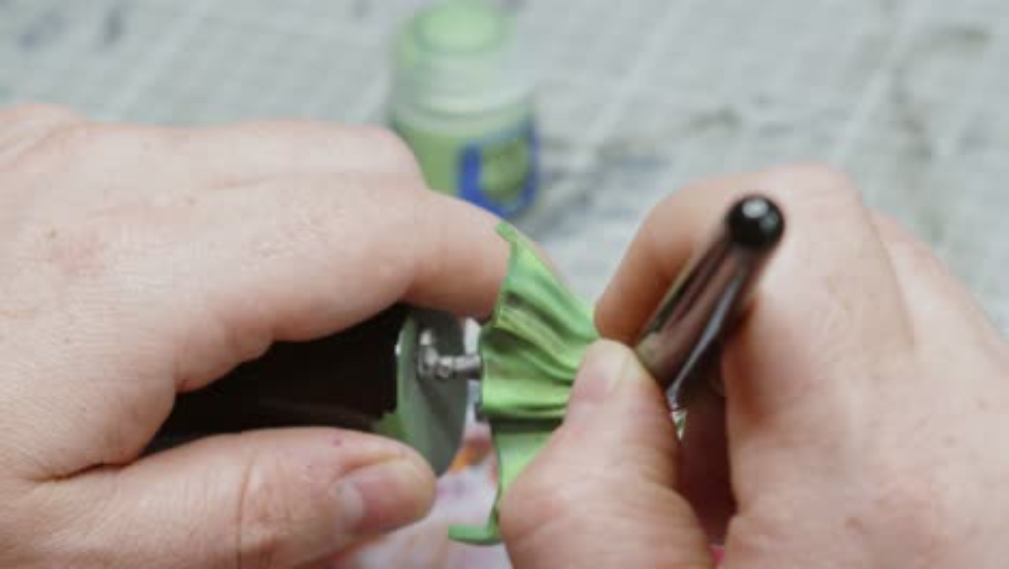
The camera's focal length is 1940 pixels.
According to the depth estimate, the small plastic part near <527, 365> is 12 inches from the camera.
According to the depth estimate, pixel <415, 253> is 13 inches from the camera.
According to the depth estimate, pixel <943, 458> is 10 inches from the camera.
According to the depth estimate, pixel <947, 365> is 11 inches from the camera.
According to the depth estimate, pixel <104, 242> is 13 inches from the camera.
